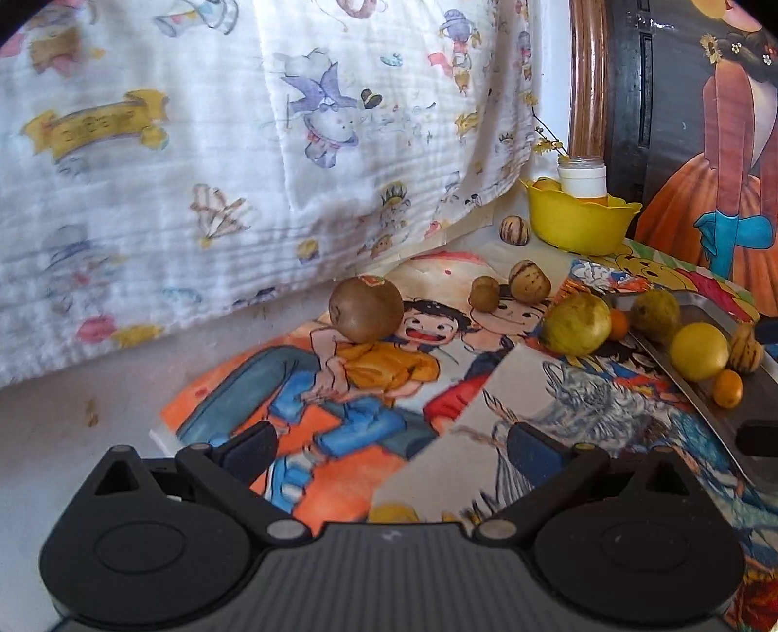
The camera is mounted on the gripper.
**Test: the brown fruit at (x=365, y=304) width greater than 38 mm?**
yes

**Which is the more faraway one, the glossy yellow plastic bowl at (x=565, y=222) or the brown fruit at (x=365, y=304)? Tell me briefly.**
That's the glossy yellow plastic bowl.

